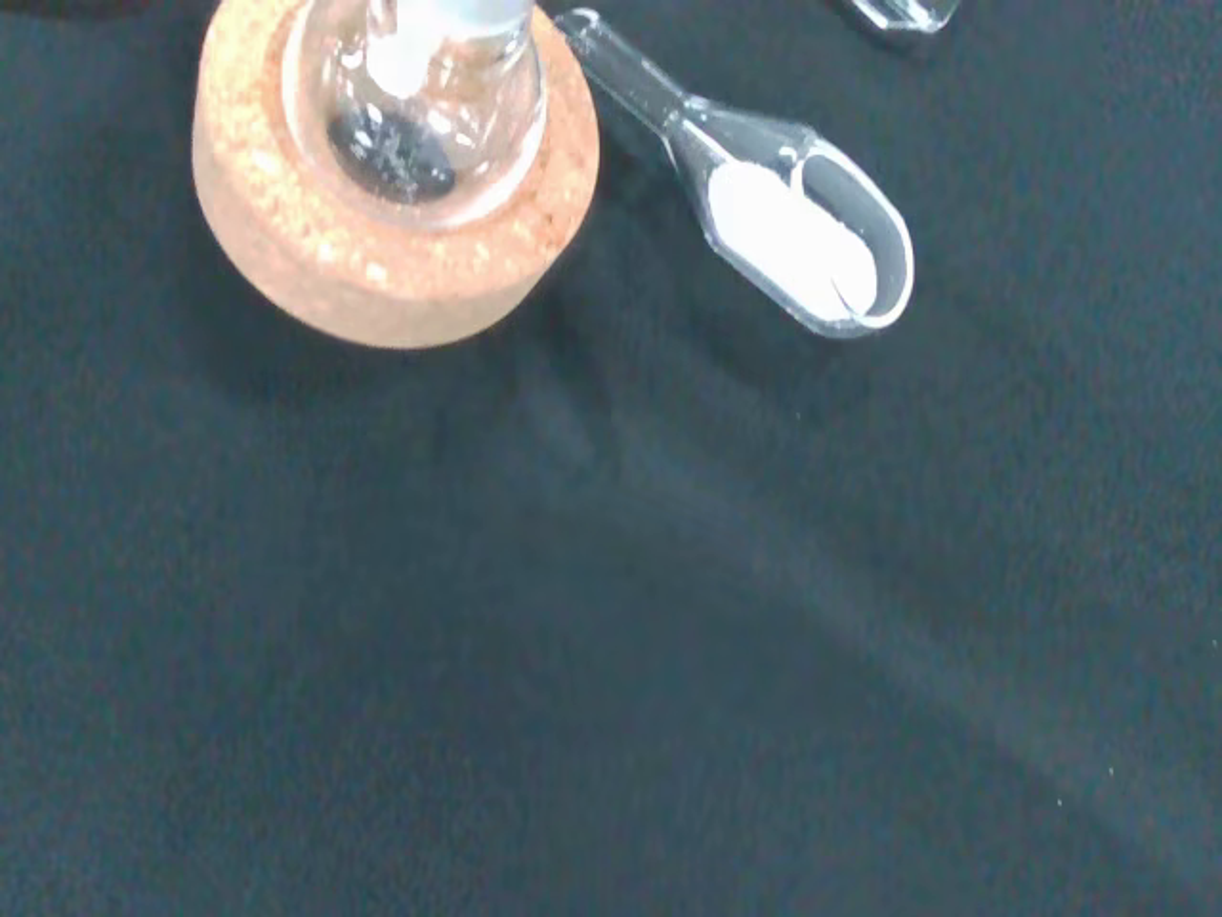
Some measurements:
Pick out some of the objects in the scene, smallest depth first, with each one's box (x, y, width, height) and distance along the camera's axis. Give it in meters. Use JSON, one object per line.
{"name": "cork ring stand", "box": [193, 0, 407, 348], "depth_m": 0.218}
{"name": "clear glass weighing funnel", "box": [556, 10, 357, 328], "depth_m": 0.282}
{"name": "white powder", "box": [708, 162, 170, 159], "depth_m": 0.282}

